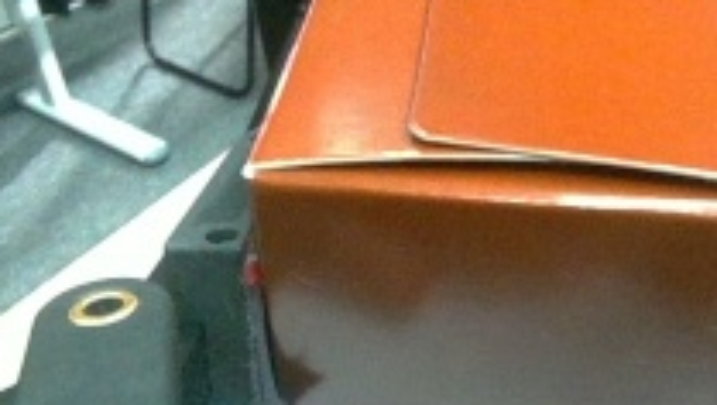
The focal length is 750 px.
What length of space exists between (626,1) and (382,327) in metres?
0.049

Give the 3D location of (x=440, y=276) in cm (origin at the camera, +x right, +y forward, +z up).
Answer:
(0.8, 6.7, -0.7)

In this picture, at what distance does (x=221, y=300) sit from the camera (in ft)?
0.255

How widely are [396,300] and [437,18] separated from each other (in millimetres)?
32

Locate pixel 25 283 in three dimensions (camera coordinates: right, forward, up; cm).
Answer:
(-59.5, 141.7, -14.3)

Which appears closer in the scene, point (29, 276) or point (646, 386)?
point (646, 386)

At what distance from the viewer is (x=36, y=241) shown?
4.942 ft

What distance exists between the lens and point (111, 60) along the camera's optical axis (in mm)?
2092

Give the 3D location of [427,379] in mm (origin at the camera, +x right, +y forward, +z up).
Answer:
(7, 77, -18)

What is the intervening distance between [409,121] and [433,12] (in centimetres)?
2.2

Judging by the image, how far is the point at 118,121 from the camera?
176.0 centimetres

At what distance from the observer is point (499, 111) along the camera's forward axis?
6.7 centimetres

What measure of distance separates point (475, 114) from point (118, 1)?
8.315ft

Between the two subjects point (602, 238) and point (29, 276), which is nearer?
point (602, 238)

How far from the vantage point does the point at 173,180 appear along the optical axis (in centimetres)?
163.2

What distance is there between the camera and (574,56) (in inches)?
2.97

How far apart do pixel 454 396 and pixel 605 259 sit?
0.93 inches

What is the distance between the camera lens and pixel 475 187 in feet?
0.204

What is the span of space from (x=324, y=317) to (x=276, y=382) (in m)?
0.012

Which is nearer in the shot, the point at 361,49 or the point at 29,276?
the point at 361,49

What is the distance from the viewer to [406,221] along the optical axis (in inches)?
2.51
